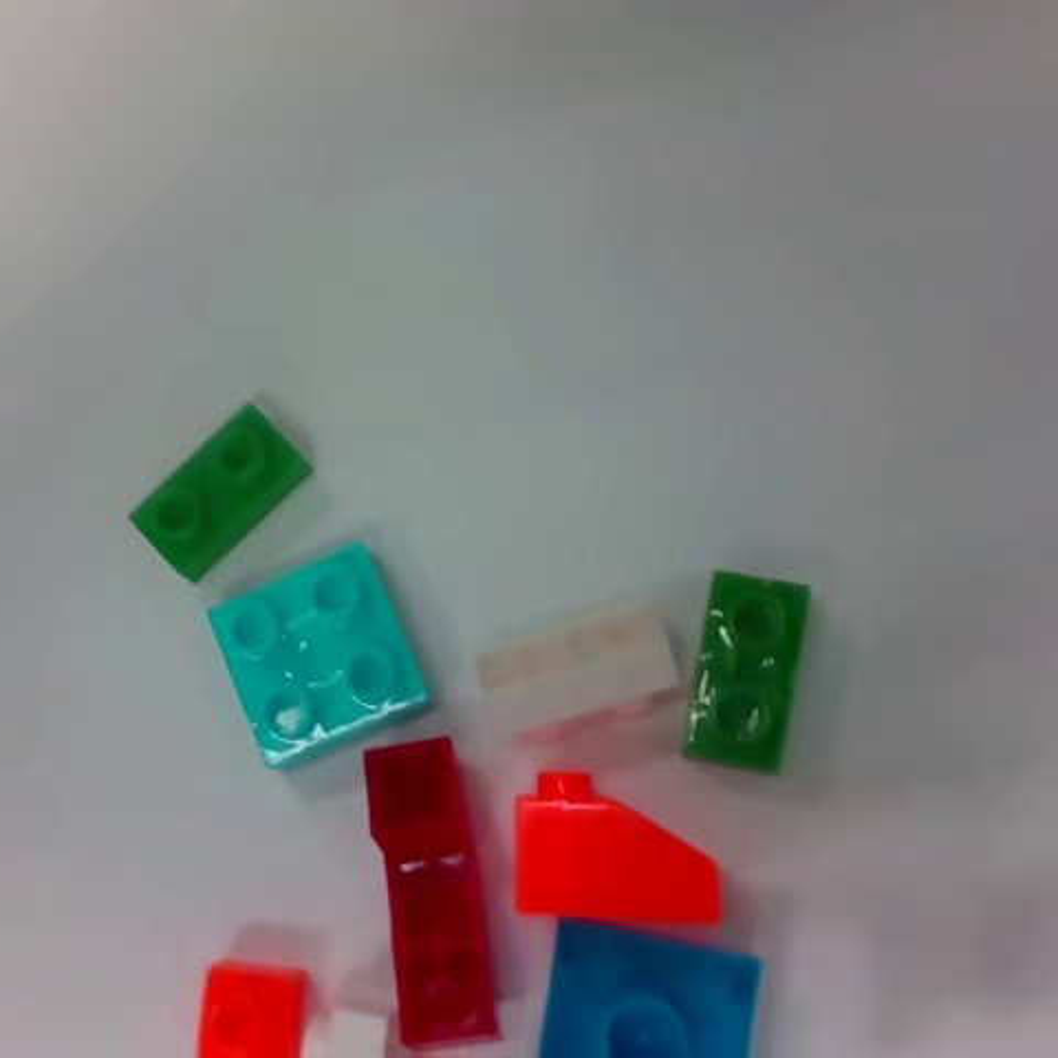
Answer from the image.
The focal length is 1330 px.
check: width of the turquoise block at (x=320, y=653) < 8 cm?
Yep.
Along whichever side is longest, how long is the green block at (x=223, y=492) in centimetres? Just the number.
3.1
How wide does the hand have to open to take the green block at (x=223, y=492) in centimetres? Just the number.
1.8
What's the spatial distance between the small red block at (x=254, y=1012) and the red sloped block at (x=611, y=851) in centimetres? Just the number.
6.5
